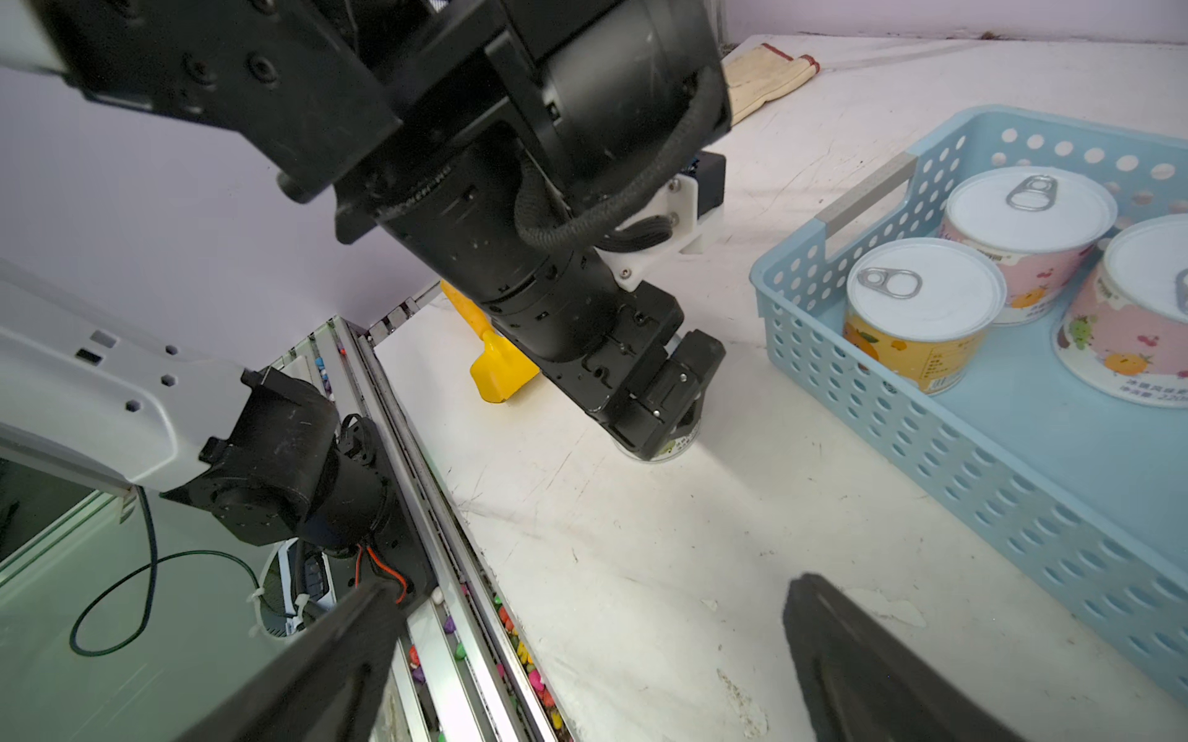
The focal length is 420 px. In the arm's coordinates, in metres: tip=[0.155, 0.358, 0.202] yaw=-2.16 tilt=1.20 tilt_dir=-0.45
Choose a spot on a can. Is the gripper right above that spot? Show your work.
Can: at (925, 289)
Spot straight below the gripper: (697, 686)
Offset right in the picture ≈ 0.171 m
Offset up in the picture ≈ 0.169 m
Picture right, in the arm's axes = (cos(yaw), sin(yaw)) = (cos(-2.16), sin(-2.16)) = (-0.556, -0.831)
Picture up, in the arm's axes = (-sin(yaw), cos(yaw)) = (0.831, -0.556)
Move = offset right × picture right + offset up × picture up = 0.171 × (-0.556, -0.831) + 0.169 × (0.831, -0.556) = (0.045, -0.236) m
New position = tip + move = (0.155, 0.358) + (0.045, -0.236) = (0.200, 0.122) m
Distance to move = √(0.045² + (-0.236)²) = 0.240 m
Lined up (within 0.02 m)? 0.240 ≥ 0.02, so no
